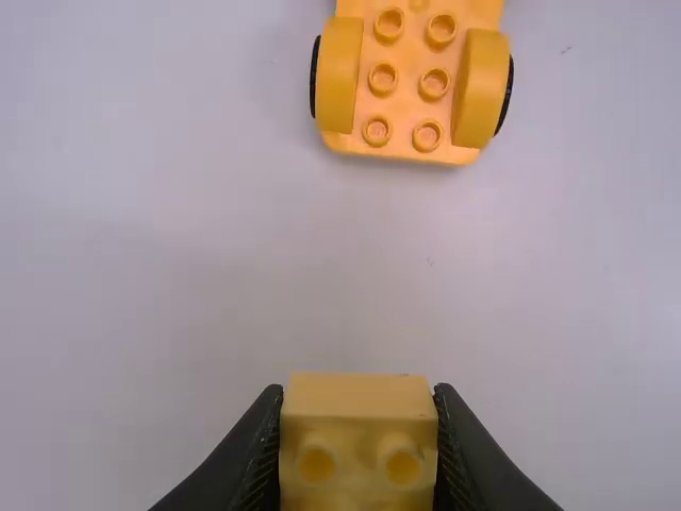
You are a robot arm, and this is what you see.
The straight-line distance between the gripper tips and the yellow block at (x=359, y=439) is 11 millimeters.
